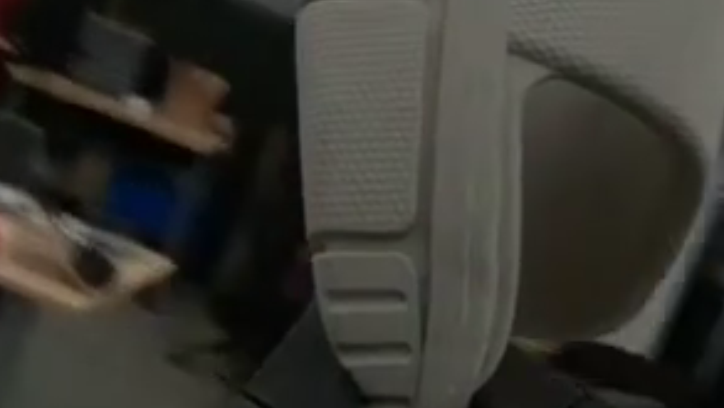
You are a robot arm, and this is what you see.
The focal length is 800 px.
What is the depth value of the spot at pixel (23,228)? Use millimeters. 2209 millimeters
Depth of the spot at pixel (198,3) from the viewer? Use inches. 190.9 inches
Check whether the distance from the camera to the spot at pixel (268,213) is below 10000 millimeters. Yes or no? yes
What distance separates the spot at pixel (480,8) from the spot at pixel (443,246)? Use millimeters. 24 millimeters
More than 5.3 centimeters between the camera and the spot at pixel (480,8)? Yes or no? yes
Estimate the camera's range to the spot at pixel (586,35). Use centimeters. 8.4 centimeters
